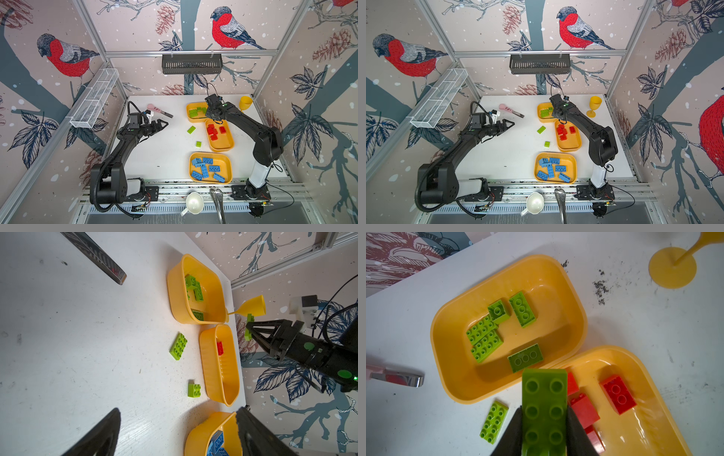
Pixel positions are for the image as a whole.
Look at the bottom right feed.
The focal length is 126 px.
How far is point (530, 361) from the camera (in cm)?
23.6
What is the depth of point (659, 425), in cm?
16.9
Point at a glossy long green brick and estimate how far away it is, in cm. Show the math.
Location: (544, 387)
Edge pixels: (521, 412), (566, 412)
Size in pixels = 566 - 521 = 45 px
Physical size: about 2.9 cm
Distance = focal length * physical size / size in pixels = 126 * 2.9 / 45 = 8.1 cm
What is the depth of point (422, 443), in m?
0.262
